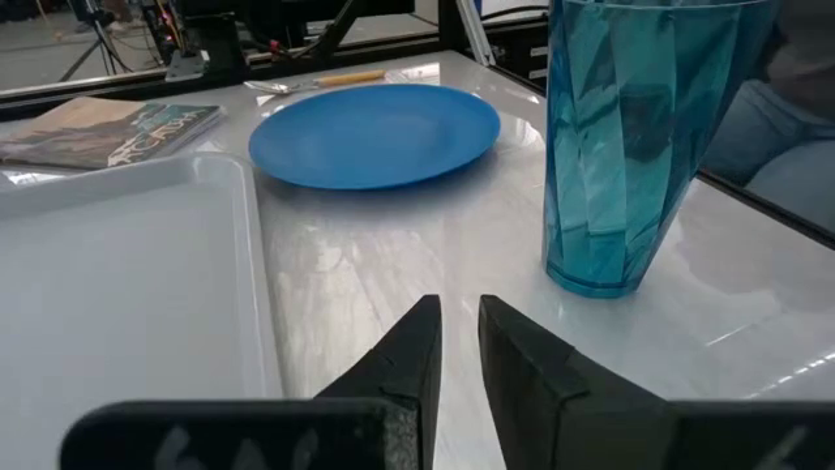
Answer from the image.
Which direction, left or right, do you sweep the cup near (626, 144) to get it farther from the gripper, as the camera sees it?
right
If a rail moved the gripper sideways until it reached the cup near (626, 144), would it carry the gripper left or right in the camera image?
right
